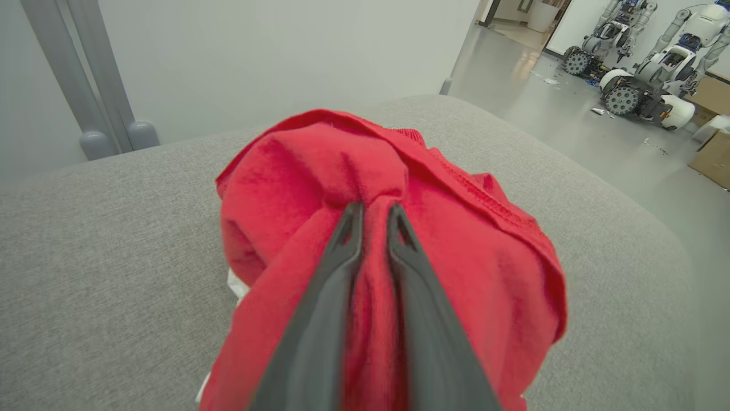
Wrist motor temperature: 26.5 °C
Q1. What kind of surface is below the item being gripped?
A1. It is a grey, fabric-like surface with a rounded edge.

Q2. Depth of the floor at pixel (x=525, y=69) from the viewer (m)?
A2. Maybe 2.614 meters.

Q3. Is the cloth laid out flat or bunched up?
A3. Bunched up

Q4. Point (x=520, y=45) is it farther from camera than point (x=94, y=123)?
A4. yes

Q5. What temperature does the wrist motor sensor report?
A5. 26.5 °C

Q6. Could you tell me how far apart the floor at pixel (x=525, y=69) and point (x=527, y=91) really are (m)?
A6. They're about 0.644 meters apart.

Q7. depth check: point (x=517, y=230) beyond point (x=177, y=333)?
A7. no

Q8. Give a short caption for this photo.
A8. Gripper pinching red cloth

